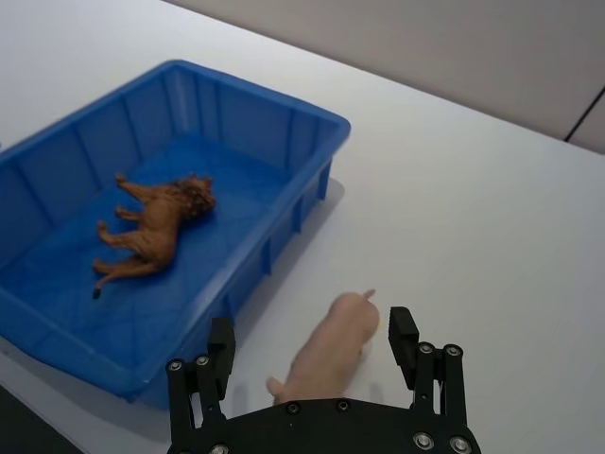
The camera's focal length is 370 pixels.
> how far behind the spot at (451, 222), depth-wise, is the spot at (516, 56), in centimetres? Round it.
The spot at (516, 56) is 8 centimetres farther back.
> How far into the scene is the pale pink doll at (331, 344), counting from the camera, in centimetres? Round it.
It's roughly 20 centimetres from the lens.
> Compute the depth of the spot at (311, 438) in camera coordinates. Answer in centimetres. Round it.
Depth: 10 centimetres.
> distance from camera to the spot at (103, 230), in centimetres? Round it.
25 centimetres or so.
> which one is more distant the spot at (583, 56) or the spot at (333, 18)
The farther one is the spot at (333, 18).
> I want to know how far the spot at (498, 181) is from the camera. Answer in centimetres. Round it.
Its depth is about 38 centimetres.
